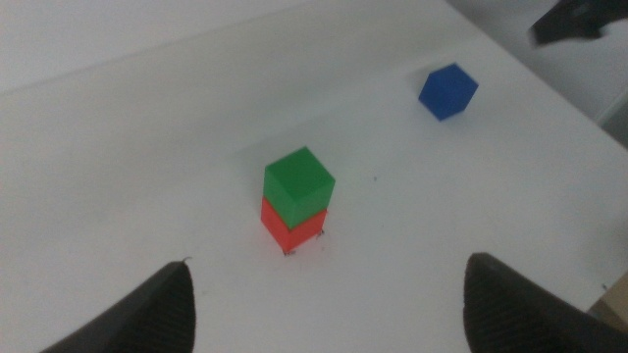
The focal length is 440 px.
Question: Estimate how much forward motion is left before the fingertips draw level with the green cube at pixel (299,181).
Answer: approx. 0.291 m

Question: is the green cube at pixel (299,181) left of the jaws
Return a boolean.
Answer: true

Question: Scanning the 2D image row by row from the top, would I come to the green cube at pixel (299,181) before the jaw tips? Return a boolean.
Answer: true

